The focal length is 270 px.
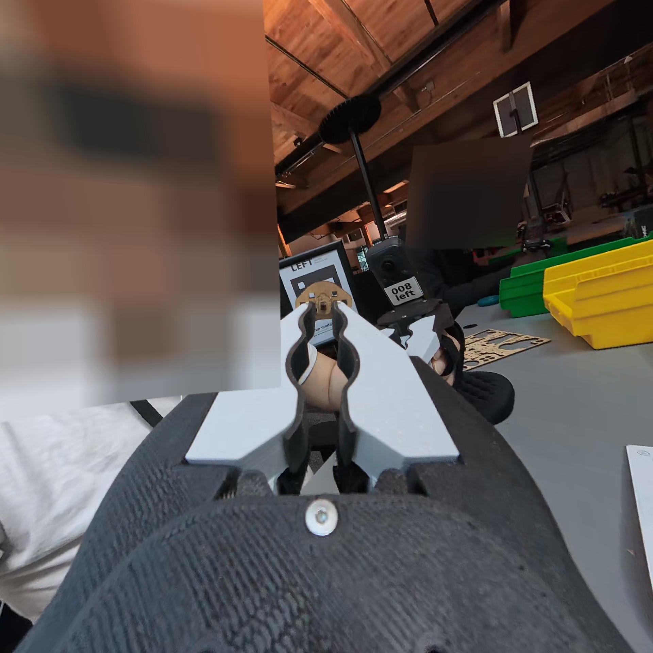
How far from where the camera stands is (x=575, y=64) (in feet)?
11.12

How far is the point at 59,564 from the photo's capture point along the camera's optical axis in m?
0.25

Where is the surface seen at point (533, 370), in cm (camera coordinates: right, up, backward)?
(29.1, -6.2, -38.6)

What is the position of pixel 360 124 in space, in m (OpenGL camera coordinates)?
(0.216, 1.288, -1.751)

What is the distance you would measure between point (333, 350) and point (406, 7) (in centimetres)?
389.6

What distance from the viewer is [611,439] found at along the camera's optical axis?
0.767 feet

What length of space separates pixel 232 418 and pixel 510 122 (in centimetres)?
300.3

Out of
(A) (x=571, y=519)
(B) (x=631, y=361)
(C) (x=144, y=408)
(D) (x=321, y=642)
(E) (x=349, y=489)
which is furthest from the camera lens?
(B) (x=631, y=361)

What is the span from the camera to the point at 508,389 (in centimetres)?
33.5

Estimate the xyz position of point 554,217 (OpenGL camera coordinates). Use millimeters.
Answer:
(2969, 1413, -3562)

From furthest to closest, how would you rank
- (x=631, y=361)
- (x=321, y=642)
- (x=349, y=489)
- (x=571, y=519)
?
(x=631, y=361) → (x=349, y=489) → (x=571, y=519) → (x=321, y=642)

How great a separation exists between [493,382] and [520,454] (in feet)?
0.40

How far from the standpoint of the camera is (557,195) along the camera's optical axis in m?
4.56

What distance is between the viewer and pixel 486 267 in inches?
49.05

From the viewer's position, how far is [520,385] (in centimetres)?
36.3

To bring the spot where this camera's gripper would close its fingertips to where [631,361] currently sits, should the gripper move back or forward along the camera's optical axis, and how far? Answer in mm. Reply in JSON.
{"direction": "forward", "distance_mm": 179}

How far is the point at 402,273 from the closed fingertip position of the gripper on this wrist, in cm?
19.5

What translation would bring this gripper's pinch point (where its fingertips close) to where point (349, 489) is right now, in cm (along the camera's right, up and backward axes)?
(2.3, -16.4, -10.1)

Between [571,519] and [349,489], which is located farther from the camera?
[349,489]

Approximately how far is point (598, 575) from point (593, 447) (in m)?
0.12

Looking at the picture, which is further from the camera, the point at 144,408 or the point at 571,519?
the point at 144,408

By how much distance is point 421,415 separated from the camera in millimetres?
74

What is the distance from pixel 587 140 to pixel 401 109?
3.21 meters

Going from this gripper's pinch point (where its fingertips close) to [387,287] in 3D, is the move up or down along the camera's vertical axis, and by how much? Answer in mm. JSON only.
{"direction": "up", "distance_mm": 35}

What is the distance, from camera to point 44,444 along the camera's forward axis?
25.0 centimetres

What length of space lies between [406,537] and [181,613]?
0.04 metres

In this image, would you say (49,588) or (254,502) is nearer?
(254,502)
